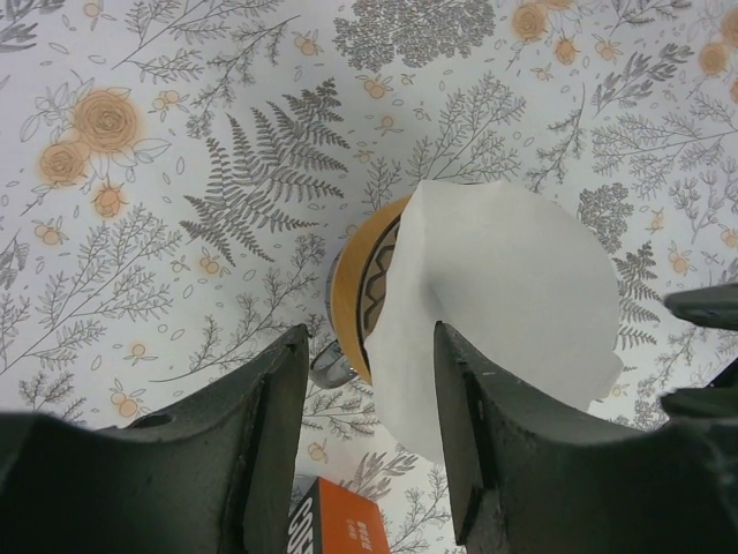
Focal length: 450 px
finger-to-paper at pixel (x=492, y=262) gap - 7 cm.
